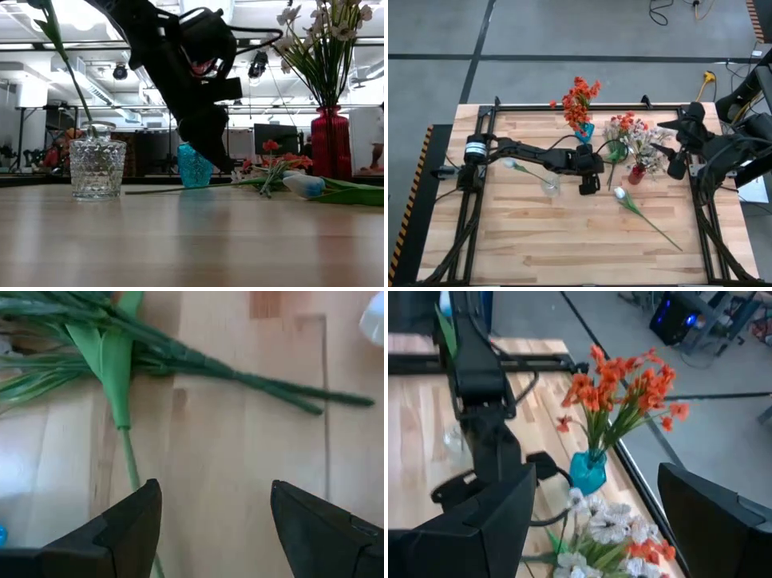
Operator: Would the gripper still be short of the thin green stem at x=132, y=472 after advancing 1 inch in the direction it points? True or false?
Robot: true
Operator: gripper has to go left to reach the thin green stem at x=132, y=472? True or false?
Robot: true
